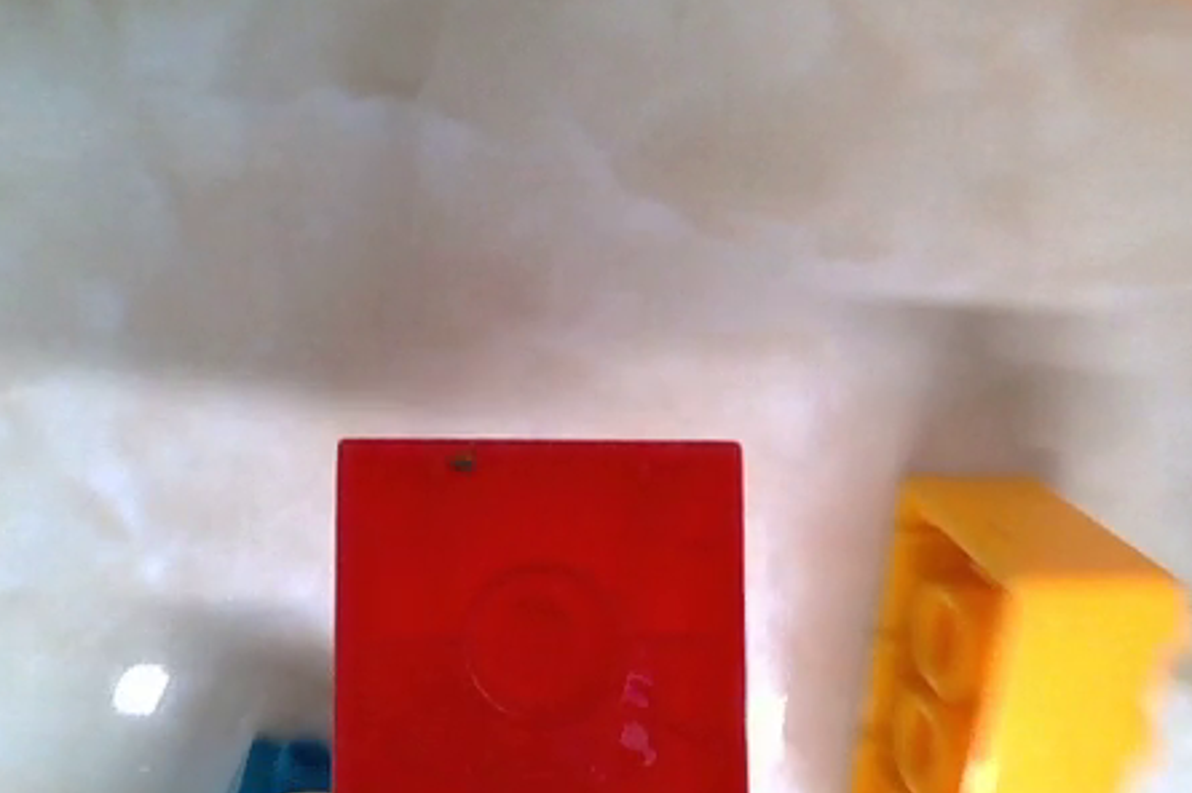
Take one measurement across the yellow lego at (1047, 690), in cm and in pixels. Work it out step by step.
Real size ≈ 3.6 cm
Endpoints: (877, 637), (1153, 723)
Size in pixels = √((1153 − 877)² + (723 − 637)²) = 289 px
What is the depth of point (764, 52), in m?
0.119
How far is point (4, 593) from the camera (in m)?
0.135
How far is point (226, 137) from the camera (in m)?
0.118
